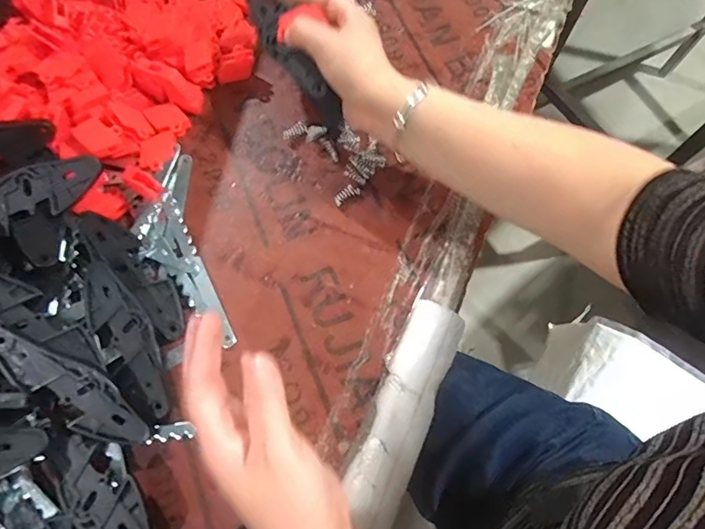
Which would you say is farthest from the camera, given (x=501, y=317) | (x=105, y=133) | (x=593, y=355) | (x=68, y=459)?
(x=501, y=317)

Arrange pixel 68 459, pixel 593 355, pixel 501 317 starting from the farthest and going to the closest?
pixel 501 317
pixel 593 355
pixel 68 459

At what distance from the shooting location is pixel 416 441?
1.188 feet

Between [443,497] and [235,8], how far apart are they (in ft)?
1.84

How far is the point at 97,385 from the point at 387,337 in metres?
0.22

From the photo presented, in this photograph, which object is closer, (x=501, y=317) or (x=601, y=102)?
(x=501, y=317)

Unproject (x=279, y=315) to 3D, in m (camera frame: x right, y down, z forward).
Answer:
(-0.061, 0.042, 0.401)

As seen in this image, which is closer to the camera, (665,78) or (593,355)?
(593,355)

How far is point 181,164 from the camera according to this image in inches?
17.66

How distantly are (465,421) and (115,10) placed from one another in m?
0.55

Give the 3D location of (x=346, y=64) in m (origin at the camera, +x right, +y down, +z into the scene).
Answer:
(-0.004, -0.156, 0.379)

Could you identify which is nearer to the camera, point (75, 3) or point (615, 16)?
point (75, 3)

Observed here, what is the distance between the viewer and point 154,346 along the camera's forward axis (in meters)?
0.37

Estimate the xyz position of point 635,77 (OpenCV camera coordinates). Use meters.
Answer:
(0.758, -0.501, 1.298)

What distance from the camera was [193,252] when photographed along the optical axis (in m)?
0.42

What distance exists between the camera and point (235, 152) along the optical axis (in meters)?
0.46

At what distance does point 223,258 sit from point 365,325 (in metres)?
0.14

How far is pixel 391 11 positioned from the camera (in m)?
0.51

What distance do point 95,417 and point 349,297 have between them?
0.21m

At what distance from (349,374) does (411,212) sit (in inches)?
5.99

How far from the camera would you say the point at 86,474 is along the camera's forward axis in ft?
1.10

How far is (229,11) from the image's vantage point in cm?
50.0

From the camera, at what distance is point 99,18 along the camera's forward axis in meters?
0.46
